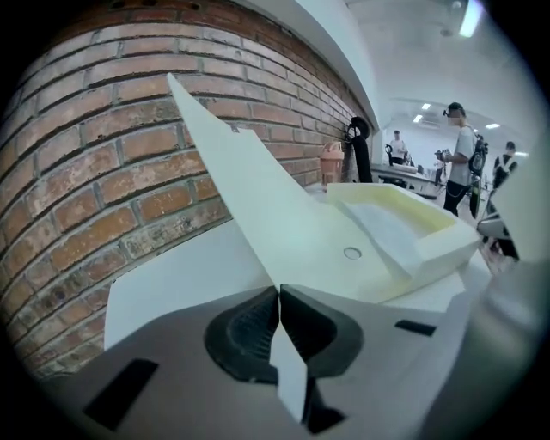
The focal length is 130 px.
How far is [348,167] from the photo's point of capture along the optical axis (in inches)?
37.87

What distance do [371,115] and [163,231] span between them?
223.8 cm

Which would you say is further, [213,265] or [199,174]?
[199,174]

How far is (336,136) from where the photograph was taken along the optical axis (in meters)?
0.68

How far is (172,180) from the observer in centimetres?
20.6

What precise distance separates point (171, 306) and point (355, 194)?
48.1 centimetres

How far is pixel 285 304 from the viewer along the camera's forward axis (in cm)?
9.4

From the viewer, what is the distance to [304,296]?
8.4 cm

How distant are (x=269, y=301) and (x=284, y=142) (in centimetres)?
44.8

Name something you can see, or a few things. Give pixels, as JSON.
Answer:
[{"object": "lid", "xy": [258, 206]}]

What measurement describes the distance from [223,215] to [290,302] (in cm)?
27.7

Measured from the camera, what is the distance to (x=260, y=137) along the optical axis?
12.82 inches

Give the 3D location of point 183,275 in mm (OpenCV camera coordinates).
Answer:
(-159, 94, 181)

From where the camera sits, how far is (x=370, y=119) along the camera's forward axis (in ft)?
4.28

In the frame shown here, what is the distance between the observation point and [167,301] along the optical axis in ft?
0.46

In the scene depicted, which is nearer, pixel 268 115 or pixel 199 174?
pixel 199 174

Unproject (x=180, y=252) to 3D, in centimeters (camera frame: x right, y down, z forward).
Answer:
(-19.9, 6.5, 22.4)

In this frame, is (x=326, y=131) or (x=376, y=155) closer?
(x=326, y=131)
